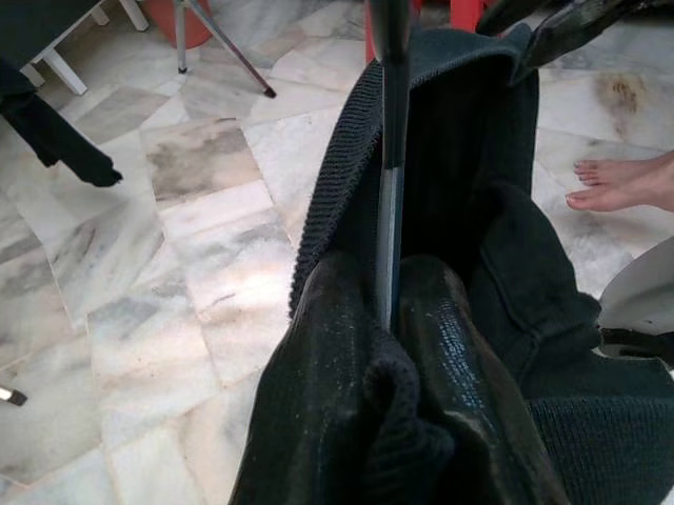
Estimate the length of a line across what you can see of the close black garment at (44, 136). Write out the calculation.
Physical size ≈ 9.6 cm
Edge pixels: (33, 148), (61, 118)
Size in the image = √((61 - 33)² + (148 - 118)²) = 41 px
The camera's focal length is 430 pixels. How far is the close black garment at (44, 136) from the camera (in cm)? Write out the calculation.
Depth = focal length × physical size / size in the image = 430 × 9.6 / 41 = 100.7 cm
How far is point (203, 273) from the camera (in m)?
1.056
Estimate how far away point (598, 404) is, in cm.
9.7
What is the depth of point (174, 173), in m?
1.256
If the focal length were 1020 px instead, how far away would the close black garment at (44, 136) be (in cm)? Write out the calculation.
Depth = focal length × physical size / size in the image = 1020 × 9.6 / 41 = 238.8 cm
